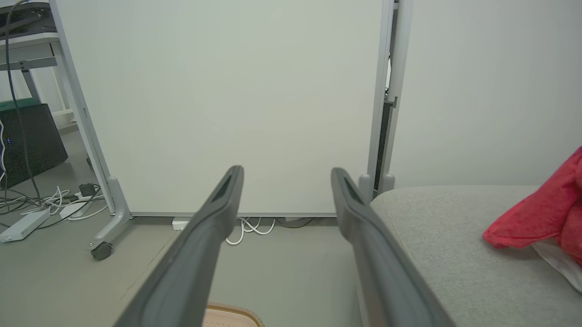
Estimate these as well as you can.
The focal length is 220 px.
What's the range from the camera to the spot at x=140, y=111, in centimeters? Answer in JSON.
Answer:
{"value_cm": 73.8}
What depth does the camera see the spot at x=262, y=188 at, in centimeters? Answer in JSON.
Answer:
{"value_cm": 82.4}
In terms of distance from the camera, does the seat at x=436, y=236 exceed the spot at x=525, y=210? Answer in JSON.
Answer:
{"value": true}
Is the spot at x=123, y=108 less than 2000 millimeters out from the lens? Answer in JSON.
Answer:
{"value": true}
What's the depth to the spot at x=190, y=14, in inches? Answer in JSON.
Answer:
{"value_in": 24.2}
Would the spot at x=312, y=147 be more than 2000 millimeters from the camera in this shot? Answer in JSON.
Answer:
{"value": false}
